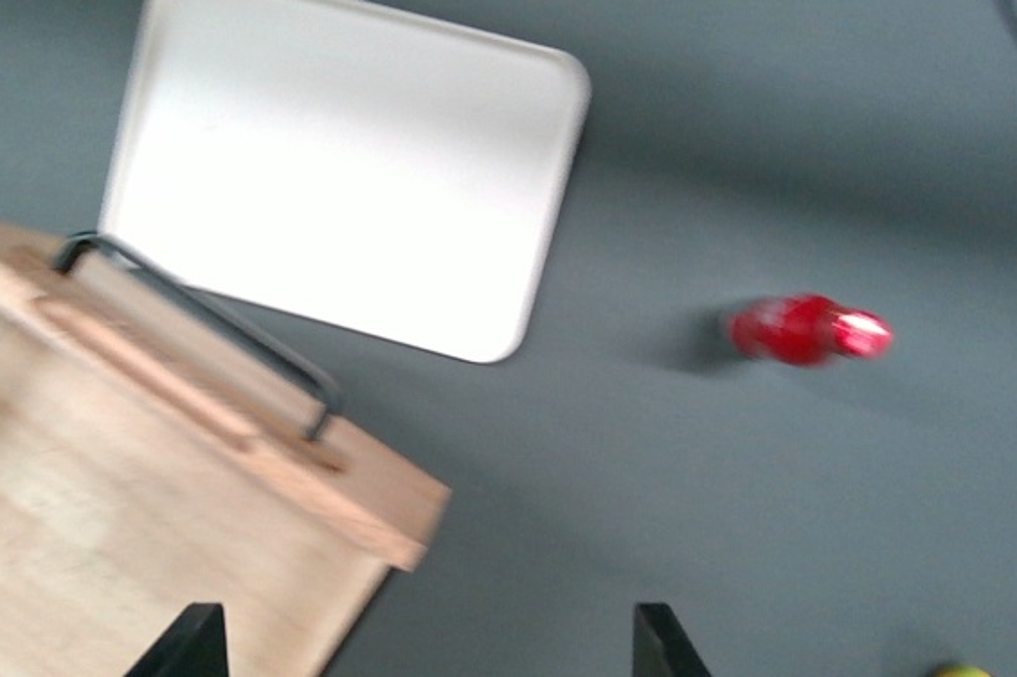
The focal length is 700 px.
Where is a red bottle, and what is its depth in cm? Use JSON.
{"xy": [807, 328], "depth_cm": 45.2}
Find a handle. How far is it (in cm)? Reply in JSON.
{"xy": [303, 373], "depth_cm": 35.9}
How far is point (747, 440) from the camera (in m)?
0.60
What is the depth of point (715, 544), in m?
0.61
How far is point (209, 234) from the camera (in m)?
0.61
